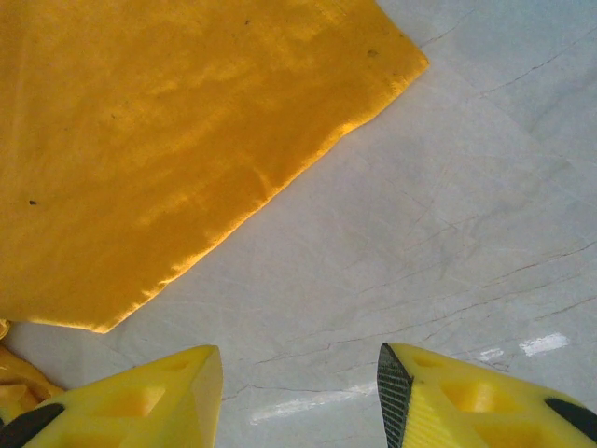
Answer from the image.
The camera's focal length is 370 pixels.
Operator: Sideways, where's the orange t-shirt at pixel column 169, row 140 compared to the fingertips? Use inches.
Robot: 2.9 inches left.
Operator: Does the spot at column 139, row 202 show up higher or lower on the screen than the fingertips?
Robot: Higher.
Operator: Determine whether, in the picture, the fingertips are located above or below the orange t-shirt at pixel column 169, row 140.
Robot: Below.
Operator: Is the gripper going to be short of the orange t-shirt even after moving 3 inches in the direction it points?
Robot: Yes.
